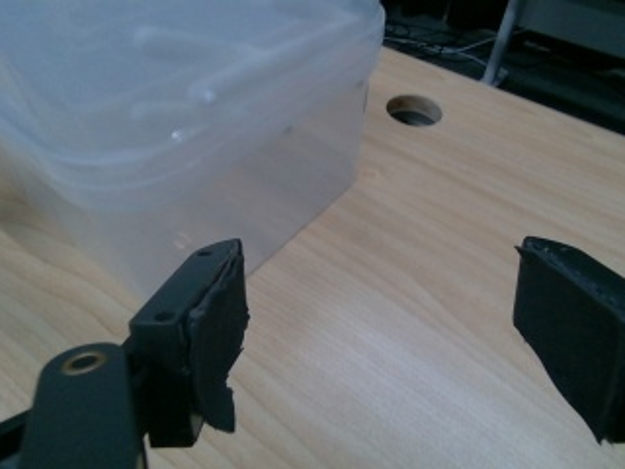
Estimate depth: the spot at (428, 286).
around 24.8 centimeters
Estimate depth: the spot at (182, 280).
around 8.1 centimeters
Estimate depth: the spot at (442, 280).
around 25.0 centimeters
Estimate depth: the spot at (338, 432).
around 19.5 centimeters
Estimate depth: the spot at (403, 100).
around 37.9 centimeters
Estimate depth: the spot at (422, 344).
around 22.3 centimeters
